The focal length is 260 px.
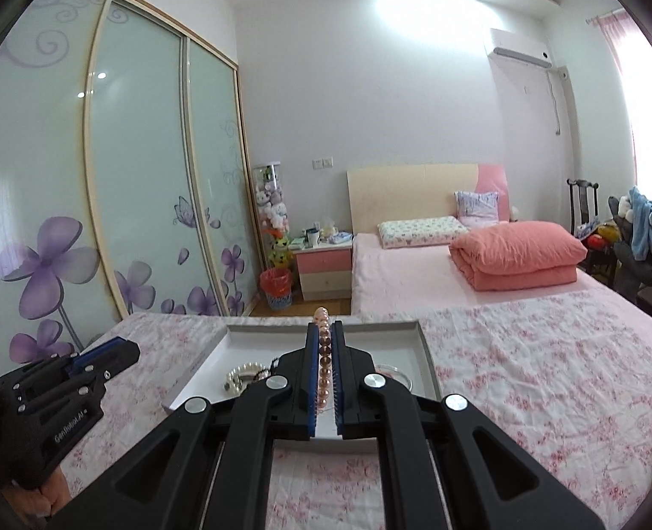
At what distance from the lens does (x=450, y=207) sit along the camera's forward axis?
206.5 centimetres

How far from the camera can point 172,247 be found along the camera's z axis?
127.5cm

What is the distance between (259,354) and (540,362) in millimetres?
438

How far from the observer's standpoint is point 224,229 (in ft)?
6.02

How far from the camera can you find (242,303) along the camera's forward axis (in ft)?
6.63

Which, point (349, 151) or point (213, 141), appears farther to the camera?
point (349, 151)

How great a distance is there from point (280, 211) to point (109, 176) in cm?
146.4

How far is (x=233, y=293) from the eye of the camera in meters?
1.89

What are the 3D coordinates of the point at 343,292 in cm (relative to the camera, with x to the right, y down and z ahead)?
(14.2, 21.9, 213.0)

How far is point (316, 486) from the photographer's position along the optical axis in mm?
182

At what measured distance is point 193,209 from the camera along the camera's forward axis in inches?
58.47

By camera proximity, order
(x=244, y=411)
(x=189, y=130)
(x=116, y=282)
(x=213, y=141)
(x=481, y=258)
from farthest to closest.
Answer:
1. (x=213, y=141)
2. (x=189, y=130)
3. (x=481, y=258)
4. (x=116, y=282)
5. (x=244, y=411)

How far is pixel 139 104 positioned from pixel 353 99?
66.94 inches

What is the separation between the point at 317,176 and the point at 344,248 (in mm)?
712

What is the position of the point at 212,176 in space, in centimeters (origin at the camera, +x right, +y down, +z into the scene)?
(-80.3, -62.9, 167.7)

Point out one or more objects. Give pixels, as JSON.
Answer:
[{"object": "pink bracelet", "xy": [324, 362]}]

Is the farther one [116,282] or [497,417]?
[116,282]

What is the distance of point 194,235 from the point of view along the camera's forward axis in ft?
4.88
